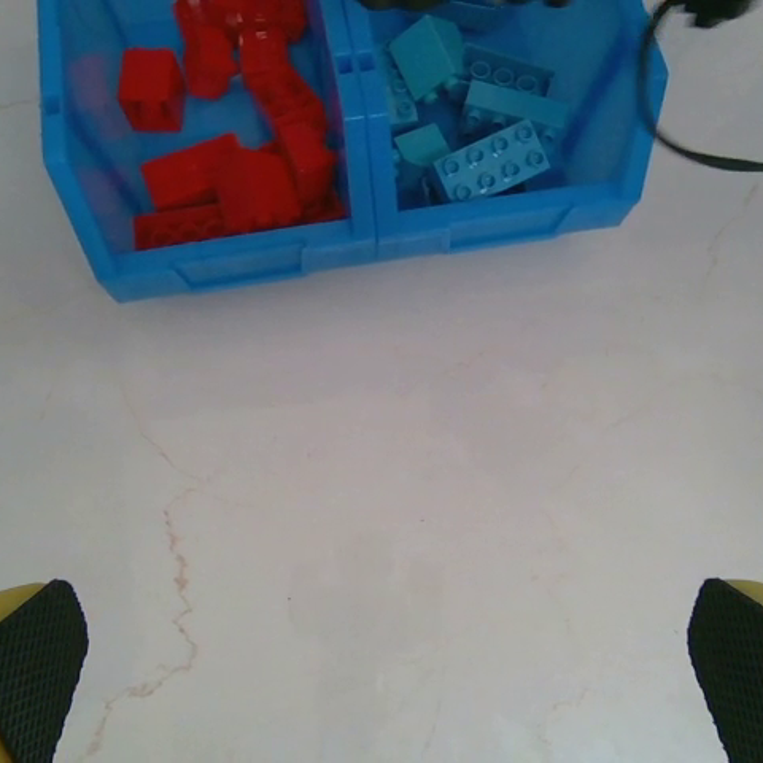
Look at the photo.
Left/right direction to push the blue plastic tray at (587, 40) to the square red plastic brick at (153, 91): left.
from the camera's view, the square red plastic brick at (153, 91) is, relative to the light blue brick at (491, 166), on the left.
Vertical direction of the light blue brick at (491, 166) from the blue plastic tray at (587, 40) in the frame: down
